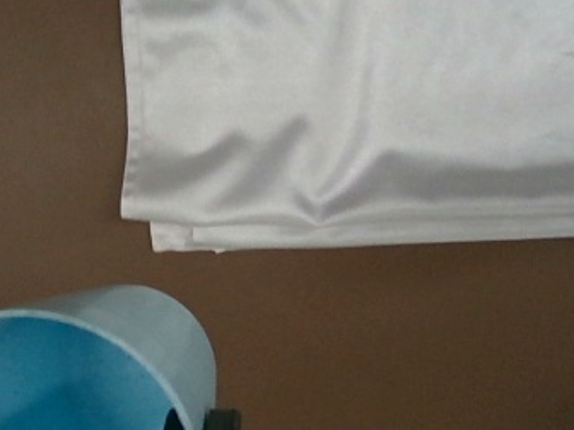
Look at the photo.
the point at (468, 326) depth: 49.4 cm
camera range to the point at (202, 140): 46.3 cm
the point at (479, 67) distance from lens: 46.4 cm
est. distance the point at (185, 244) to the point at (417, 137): 18.1 cm
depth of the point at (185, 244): 47.8 cm
